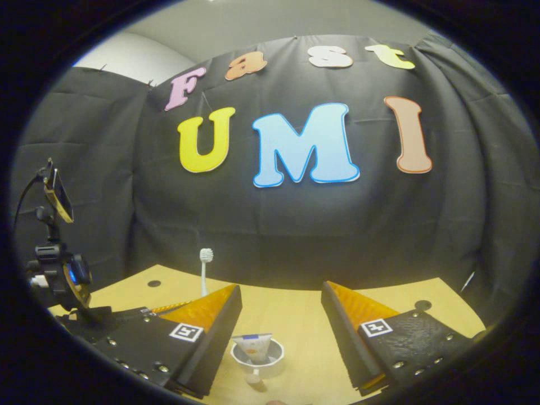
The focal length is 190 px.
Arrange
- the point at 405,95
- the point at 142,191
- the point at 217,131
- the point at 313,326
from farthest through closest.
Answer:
1. the point at 142,191
2. the point at 217,131
3. the point at 405,95
4. the point at 313,326

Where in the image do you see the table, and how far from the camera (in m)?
(289, 306), 0.397 m

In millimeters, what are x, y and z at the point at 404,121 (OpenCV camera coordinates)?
(442, -314, 418)

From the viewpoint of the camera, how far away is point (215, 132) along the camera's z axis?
737 millimetres

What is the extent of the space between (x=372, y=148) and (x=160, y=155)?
100.2 cm

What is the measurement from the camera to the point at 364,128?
0.481 metres

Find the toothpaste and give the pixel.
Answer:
(252, 343)

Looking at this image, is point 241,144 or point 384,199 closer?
point 384,199

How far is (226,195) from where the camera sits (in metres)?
0.681

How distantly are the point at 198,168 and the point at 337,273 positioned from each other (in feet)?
2.368

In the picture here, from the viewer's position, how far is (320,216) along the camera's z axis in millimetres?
536

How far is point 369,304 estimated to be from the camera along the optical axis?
8.7cm

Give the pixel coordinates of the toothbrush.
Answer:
(205,270)

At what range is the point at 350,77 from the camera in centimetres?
50.3

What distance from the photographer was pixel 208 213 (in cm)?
70.6

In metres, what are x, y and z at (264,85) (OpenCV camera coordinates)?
(-0.036, -0.608, 0.663)

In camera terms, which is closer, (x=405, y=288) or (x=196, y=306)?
(x=196, y=306)

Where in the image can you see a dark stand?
(55, 270)

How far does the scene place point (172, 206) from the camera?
772 millimetres

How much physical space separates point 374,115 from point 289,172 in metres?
0.382

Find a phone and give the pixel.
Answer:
(58,194)

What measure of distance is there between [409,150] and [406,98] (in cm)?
26.9
